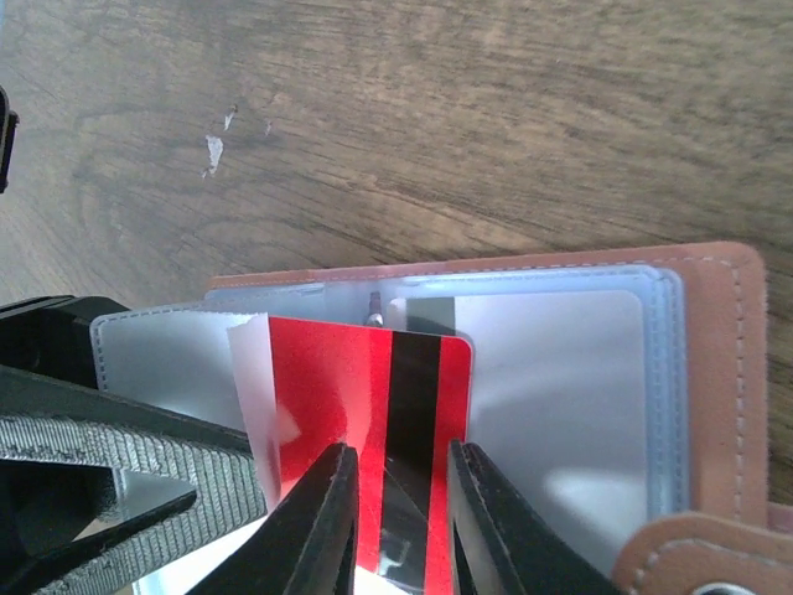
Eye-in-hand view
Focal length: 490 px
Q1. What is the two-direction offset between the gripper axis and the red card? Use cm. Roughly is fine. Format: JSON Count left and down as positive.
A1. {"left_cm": 0, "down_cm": -1}

